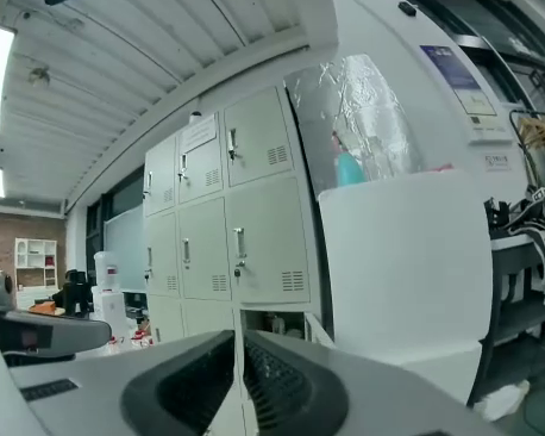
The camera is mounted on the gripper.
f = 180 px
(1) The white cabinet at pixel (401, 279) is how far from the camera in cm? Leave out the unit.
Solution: 43.0
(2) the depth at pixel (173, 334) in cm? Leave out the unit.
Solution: 67.6
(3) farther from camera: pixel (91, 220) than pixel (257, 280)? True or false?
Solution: true
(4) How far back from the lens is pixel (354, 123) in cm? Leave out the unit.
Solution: 66.4
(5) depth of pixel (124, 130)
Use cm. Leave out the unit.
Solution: 181.7
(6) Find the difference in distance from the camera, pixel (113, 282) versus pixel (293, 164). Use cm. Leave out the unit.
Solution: 78.7
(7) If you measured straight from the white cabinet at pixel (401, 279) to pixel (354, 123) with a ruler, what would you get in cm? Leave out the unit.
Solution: 56.9
